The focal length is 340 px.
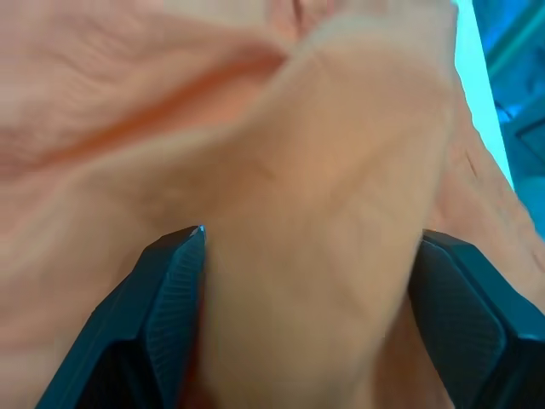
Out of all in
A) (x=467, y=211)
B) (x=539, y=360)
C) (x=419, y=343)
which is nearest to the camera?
(x=539, y=360)

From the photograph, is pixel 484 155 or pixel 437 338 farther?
pixel 484 155

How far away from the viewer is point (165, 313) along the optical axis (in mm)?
68

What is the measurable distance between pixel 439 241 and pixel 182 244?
5.8cm

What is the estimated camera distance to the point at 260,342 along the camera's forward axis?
75 millimetres

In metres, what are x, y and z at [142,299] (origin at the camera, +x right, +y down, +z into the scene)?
(-0.024, 0.017, 0.064)

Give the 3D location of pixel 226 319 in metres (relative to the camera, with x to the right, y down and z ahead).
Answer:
(-0.011, 0.027, 0.082)

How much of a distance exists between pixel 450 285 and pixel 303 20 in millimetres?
101

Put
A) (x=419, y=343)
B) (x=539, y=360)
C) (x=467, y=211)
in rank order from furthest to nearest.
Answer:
1. (x=467, y=211)
2. (x=419, y=343)
3. (x=539, y=360)

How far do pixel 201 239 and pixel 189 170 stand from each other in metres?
0.019

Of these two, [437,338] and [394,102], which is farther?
[394,102]

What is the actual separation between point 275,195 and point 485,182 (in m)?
0.079

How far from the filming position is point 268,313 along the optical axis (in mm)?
77

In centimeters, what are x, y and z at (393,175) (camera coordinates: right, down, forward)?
(3.2, -0.9, 8.8)

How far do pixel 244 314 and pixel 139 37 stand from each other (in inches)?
3.22

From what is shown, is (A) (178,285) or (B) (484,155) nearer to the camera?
(A) (178,285)

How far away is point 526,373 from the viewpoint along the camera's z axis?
0.057 metres

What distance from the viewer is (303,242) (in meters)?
0.081

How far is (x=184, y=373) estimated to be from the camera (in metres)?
0.077

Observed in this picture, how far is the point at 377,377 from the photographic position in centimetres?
7.8

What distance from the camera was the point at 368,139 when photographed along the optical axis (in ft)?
0.298

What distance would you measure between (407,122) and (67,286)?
0.099 meters

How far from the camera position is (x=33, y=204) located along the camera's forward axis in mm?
84
